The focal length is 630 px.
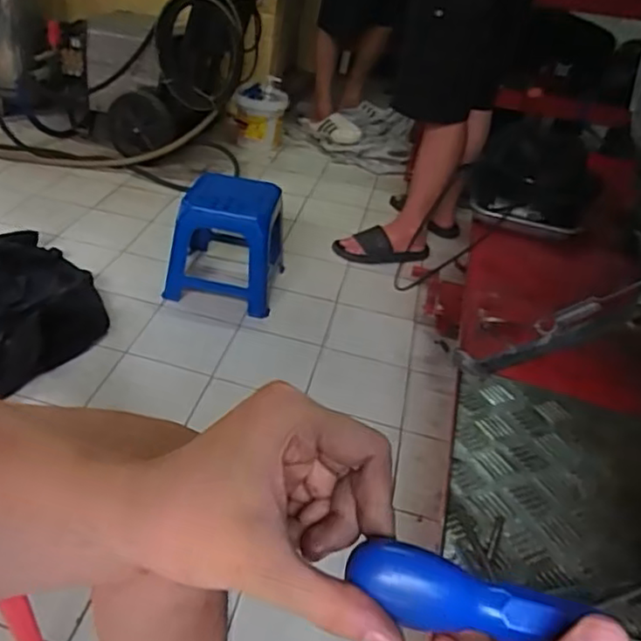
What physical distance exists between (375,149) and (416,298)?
3.436 ft

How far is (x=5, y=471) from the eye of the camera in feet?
0.93

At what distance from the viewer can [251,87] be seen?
92.17 inches

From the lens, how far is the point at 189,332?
1436 mm

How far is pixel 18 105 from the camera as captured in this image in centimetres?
231.7

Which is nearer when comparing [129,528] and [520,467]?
[129,528]

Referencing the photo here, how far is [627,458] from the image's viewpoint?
2.741ft

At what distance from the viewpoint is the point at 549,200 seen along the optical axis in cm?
131.5

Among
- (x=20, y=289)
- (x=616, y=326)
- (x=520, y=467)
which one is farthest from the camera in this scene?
(x=20, y=289)

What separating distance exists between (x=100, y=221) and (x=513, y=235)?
3.751 feet

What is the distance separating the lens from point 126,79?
2.06 meters

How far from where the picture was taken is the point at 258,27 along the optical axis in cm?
223.7

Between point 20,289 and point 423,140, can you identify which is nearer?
point 20,289

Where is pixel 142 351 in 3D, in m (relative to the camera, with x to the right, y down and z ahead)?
(-0.399, 0.068, 1.370)

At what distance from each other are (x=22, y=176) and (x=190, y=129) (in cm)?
57.6

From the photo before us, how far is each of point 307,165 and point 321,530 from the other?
2281mm

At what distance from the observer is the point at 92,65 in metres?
2.08

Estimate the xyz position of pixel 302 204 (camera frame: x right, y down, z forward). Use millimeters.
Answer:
(-68, -397, 2148)

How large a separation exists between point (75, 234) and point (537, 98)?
147.2cm

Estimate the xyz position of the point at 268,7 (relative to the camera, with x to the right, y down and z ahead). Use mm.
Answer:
(-196, -1154, 2271)

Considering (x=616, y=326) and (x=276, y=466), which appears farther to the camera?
(x=616, y=326)

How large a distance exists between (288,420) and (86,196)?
1851 millimetres

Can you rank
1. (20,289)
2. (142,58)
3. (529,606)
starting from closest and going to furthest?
1. (529,606)
2. (20,289)
3. (142,58)
